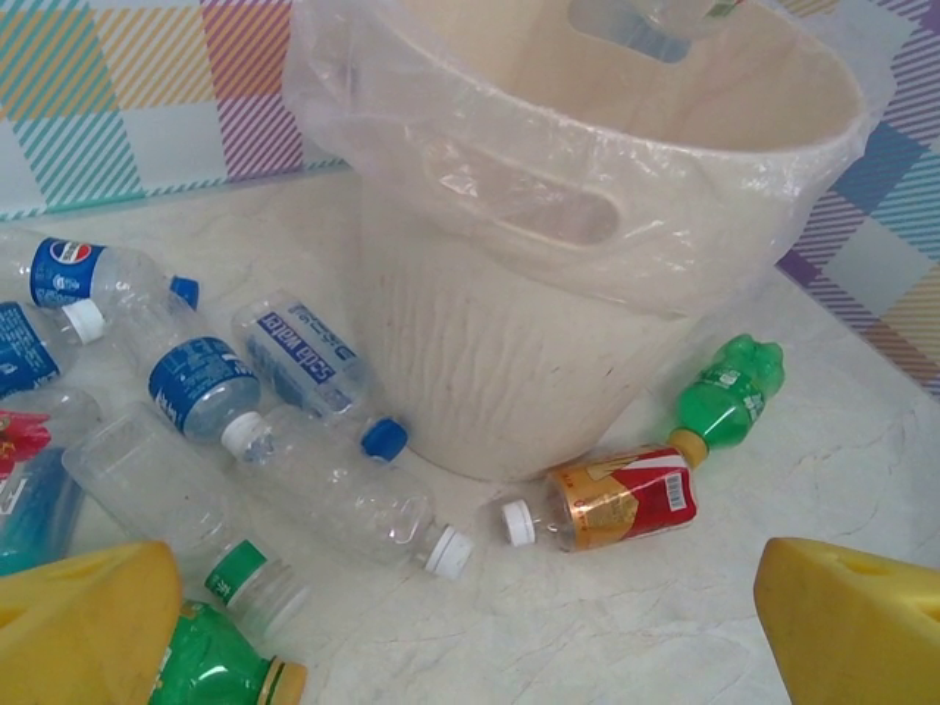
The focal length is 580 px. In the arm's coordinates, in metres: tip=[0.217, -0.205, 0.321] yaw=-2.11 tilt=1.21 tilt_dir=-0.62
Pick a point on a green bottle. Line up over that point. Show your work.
Green bottle: pixel (221, 660)
Where the gripper would land: below the image
Error right in the image ≈ -0.079 m
Error up in the image ≈ 0.048 m
Image right, in the arm's axes = (cos(yaw), sin(yaw)) = (cos(-2.11), sin(-2.11)) = (-0.513, -0.858)
Image up, in the arm's axes = (-sin(yaw), cos(yaw)) = (0.858, -0.513)
Move = error right × image right + error up × image up = -0.079 × (-0.513, -0.858) + 0.048 × (0.858, -0.513) = (0.082, 0.043) m
Goal = tip + move = (0.217, -0.205) + (0.082, 0.043) = (0.299, -0.162) m
Length of the move = √(0.082² + 0.043²) = 0.093 m
Lined up before the move (within 0.02 m)? 0.093 ≥ 0.02, so no
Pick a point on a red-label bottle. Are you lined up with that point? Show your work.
Red-label bottle: pixel (619, 501)
Where the gripper would land: below the image
Error right in the image ≈ 0.154 m
Error up in the image ≈ 0.153 m
Image right, in the arm's axes = (cos(yaw), sin(yaw)) = (cos(-2.11), sin(-2.11)) = (-0.513, -0.858)
Image up, in the arm's axes = (-sin(yaw), cos(yaw)) = (0.858, -0.513)
Move = error right × image right + error up × image up = 0.154 × (-0.513, -0.858) + 0.153 × (0.858, -0.513) = (0.052, -0.211) m
Goal = tip + move = (0.217, -0.205) + (0.052, -0.211) = (0.269, -0.416) m
Length of the move = √(0.052² + (-0.211)²) = 0.217 m
Lined up (within 0.02 m)? 0.217 ≥ 0.02, so no
